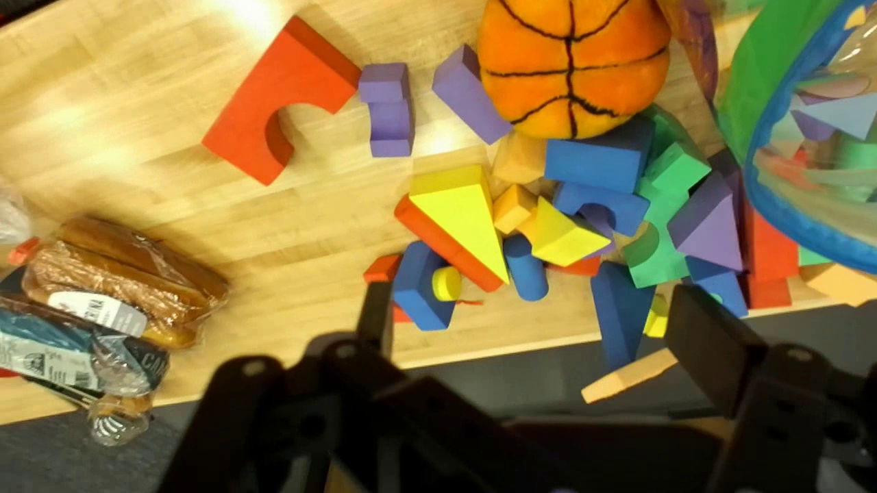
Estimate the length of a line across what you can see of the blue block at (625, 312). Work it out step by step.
True span ≈ 5.6 cm
Edge pixels: (597, 318), (650, 308)
Apparent span = √((650 − 597)² + (318 − 308)²) = 54 px
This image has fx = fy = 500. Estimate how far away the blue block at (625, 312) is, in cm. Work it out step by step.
Distance from the camera = focal length × true span ÷ apparent span = 500 × 5.6 ÷ 54 = 51.9 cm
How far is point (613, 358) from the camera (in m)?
0.515
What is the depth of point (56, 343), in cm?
64.0
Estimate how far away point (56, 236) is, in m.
0.587
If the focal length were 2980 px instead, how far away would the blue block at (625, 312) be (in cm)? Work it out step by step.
Distance from the camera = focal length × true span ÷ apparent span = 2980 × 5.6 ÷ 54 = 309.0 cm
